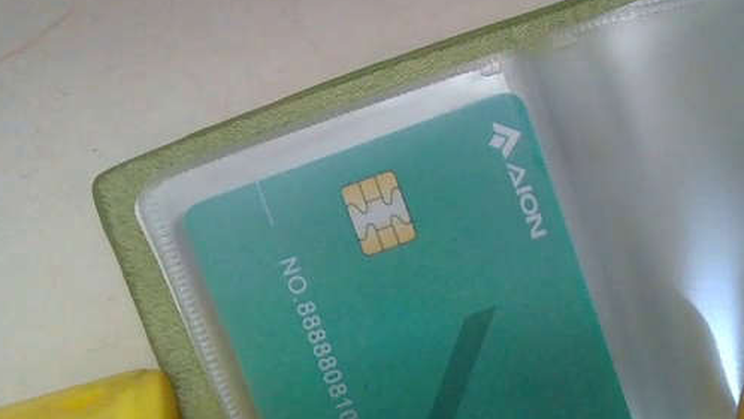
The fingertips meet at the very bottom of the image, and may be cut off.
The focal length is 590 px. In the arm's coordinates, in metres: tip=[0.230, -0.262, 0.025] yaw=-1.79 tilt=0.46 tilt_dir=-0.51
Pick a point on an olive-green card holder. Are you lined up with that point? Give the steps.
Olive-green card holder: at (311, 99)
Where the gripper would land: (455, 397)
Error right in the picture ≈ -0.022 m
Error up in the picture ≈ 0.049 m
Picture right, in the arm's axes = (cos(yaw), sin(yaw)) = (cos(-1.79), sin(-1.79)) = (-0.217, -0.976)
Picture up, in the arm's axes = (-sin(yaw), cos(yaw)) = (0.976, -0.217)
Move = error right * picture right + error up * picture up = -0.022 * (-0.217, -0.976) + 0.049 * (0.976, -0.217) = (0.053, 0.011) m
Goal = tip + move = (0.230, -0.262) + (0.053, 0.011) = (0.283, -0.251) m
Distance to move = sqrt(0.053^2 + 0.011^2) = 0.054 m
Lined up (within 0.02 m)? 0.054 >= 0.02, so no
